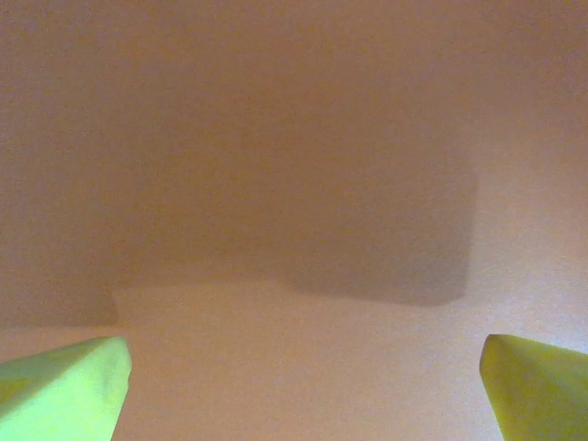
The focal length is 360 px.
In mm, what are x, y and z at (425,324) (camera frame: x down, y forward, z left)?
(31, 109, -39)

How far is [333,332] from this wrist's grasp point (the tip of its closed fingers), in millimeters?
18

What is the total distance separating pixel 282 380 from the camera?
4.50 inches

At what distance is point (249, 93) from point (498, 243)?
7.8 centimetres

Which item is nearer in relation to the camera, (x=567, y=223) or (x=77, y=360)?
(x=77, y=360)

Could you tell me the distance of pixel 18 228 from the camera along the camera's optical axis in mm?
93

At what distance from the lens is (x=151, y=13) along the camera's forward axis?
0.253ft

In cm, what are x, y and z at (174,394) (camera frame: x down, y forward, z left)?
(5.6, 11.5, 4.0)

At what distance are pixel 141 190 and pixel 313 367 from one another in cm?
7.3

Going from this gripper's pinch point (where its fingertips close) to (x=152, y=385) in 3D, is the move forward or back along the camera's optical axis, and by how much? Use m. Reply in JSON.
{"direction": "forward", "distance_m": 0.020}

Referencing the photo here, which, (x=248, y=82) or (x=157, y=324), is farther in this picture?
(x=157, y=324)

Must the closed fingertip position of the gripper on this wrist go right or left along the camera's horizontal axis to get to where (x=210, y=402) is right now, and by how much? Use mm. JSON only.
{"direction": "left", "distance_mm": 30}

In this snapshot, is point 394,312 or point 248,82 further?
point 394,312

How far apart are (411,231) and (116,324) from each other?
0.089 m

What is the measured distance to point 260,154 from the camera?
3.50 inches

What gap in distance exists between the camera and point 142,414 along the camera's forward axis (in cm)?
11.7

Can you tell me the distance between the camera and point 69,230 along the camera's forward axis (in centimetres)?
9.4

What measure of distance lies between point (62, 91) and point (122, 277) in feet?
0.160

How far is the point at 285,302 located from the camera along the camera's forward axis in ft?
0.341

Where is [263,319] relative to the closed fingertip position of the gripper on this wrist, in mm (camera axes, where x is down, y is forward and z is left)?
(-6, 13, 12)

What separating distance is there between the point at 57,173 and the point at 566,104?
0.415 ft

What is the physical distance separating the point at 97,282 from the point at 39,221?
0.070 ft

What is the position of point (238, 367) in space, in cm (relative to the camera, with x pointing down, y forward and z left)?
(4.5, 11.2, 1.9)

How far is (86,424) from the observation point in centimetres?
7.8

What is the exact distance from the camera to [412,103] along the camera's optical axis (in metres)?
0.086
